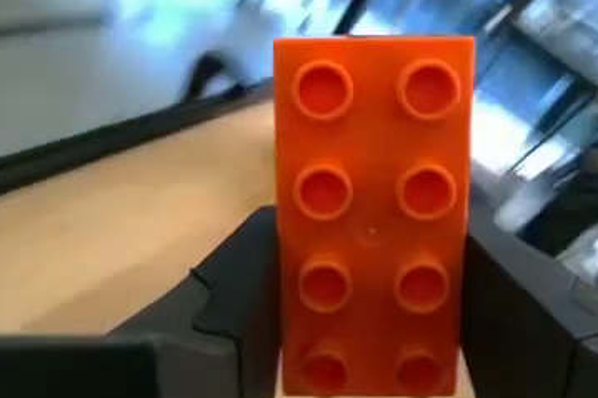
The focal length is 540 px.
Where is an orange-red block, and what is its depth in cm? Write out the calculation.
Position in the image: (373, 212)
Edge pixels: (373, 37), (373, 395)
Apparent size = 395 - 37 = 358 px
Physical size ≈ 6.0 cm
Distance from the camera = focal length · physical size / apparent size = 540 · 6.0 / 358 = 9.1 cm
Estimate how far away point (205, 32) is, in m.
2.797
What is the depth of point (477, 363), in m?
0.085
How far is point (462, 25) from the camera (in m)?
3.380
